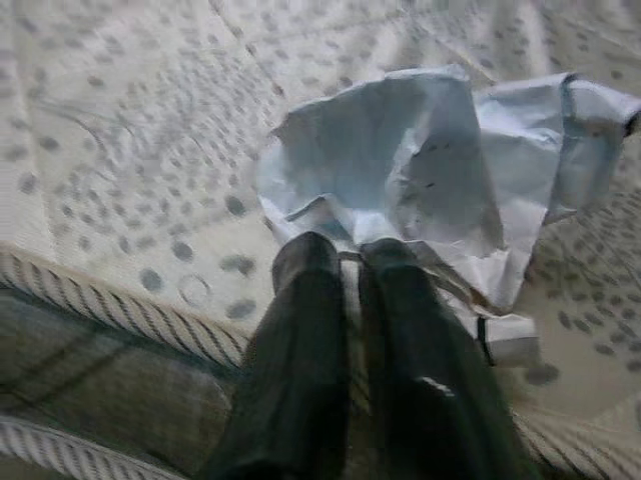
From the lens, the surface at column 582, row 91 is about 11.3 centimetres away.
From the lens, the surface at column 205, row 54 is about 19.2 centimetres away.
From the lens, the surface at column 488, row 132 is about 12.0 centimetres away.
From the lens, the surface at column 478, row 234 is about 12.3 centimetres away.
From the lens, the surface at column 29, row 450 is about 13.7 centimetres away.
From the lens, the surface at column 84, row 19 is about 20.7 centimetres away.
